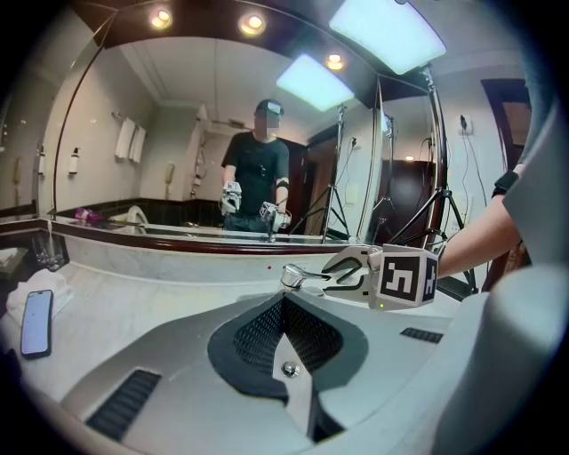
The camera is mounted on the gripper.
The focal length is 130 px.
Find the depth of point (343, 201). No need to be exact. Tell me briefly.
About 102 cm from the camera.
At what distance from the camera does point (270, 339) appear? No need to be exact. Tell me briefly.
Roughly 8 cm from the viewpoint.
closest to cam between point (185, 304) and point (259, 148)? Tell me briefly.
That's point (185, 304).
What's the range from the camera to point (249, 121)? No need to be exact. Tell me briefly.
That's 163 cm.
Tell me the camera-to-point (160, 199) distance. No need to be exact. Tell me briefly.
Maybe 124 cm.
